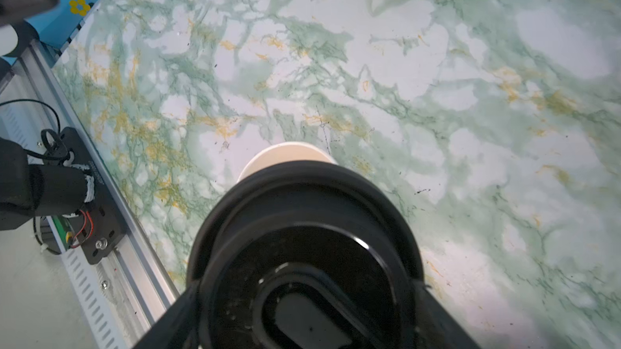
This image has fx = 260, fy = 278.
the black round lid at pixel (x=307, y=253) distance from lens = 8 centimeters
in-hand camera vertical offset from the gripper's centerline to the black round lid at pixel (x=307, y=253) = 2 centimeters up
